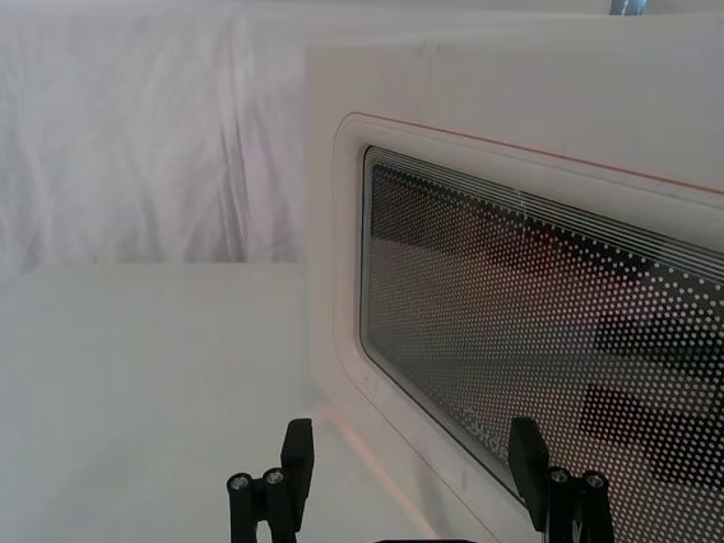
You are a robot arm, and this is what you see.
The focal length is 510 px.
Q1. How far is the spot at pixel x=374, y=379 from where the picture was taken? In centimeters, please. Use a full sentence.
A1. The distance between the lens and the spot at pixel x=374, y=379 is 29.9cm.

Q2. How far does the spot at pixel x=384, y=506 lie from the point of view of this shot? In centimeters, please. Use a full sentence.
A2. The z-distance from the camera to the spot at pixel x=384, y=506 is 29.9cm.

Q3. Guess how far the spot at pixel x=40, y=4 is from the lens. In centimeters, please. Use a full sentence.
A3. From where the picture was taken, the spot at pixel x=40, y=4 is about 57.9cm away.

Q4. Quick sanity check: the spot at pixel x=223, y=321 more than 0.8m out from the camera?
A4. no

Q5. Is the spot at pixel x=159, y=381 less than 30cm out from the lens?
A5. no

